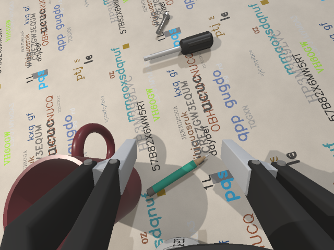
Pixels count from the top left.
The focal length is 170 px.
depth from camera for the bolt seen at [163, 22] ~27.4 cm.
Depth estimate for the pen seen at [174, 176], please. ~20.8 cm.
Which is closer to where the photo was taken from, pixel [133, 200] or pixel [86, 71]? Pixel [133, 200].
